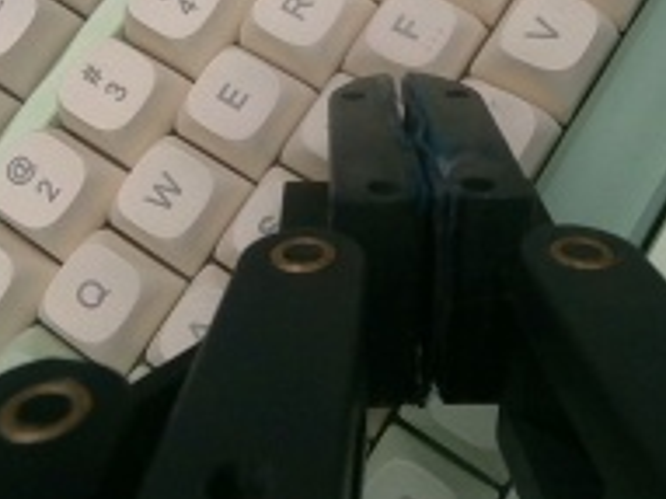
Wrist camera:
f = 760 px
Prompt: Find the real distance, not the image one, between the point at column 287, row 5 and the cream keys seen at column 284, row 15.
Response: Best guess: 0.3cm.

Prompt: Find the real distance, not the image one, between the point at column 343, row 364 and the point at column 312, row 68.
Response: Best guess: 9.8cm.

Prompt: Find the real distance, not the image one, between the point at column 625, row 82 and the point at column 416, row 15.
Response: Best guess: 4.3cm.

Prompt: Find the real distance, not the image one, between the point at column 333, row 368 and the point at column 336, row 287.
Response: Best guess: 1.2cm.

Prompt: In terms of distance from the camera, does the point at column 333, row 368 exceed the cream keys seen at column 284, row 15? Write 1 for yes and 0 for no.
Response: 0

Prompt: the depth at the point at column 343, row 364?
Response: I'd estimate 6.5cm.

